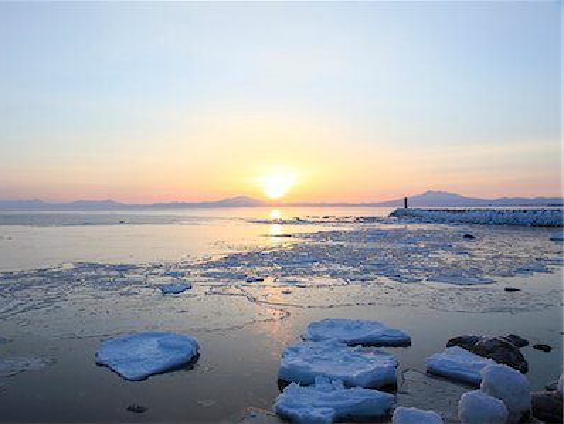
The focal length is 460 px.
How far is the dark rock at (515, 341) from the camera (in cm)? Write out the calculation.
Edges: (507, 334), (526, 346)
Physical span ≈ 29.7 cm
Span in pixels = √((526 - 507)² + (346 - 334)²) = 22 px
Distance = focal length · physical span / span in pixels = 460 · 29.7 / 22 = 621.0 cm
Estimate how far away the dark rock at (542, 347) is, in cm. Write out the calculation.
Edges: (532, 345), (552, 350)
Physical span ≈ 25.4 cm
Span in pixels = √((552 - 532)² + (350 - 345)²) = 21 px
Distance = focal length · physical span / span in pixels = 460 · 25.4 / 21 = 556.4 cm
